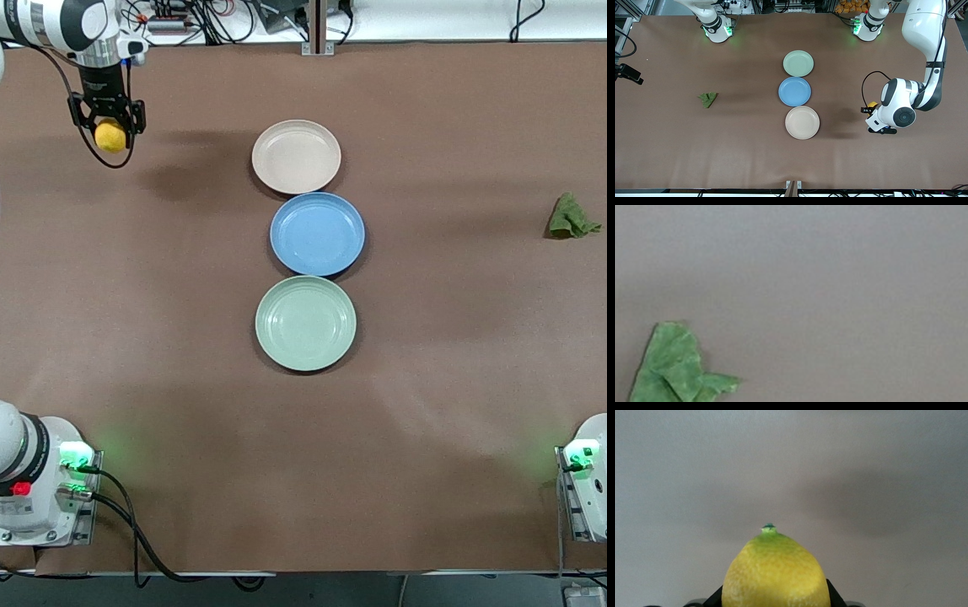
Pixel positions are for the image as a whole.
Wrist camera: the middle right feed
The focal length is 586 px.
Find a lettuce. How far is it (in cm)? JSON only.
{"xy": [674, 375], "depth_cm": 61.6}
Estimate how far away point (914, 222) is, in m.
0.626
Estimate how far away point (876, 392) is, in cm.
63.7
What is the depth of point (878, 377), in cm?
63.6
